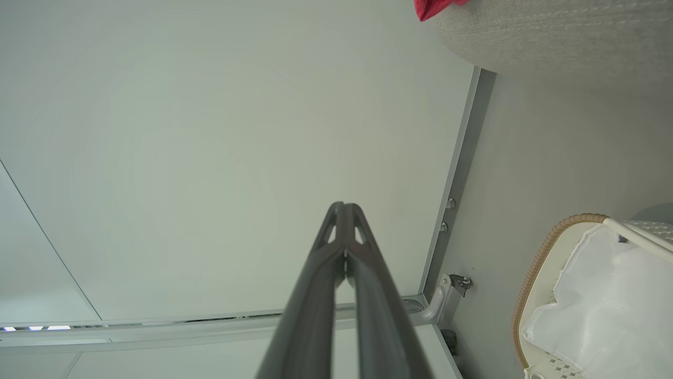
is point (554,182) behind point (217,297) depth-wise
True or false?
False.
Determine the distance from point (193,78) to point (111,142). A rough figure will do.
Approx. 26 cm.
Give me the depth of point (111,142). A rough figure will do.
Approx. 60 cm.
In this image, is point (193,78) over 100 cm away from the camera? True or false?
False.
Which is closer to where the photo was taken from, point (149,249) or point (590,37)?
Point (590,37).
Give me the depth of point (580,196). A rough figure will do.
Approx. 47 cm.
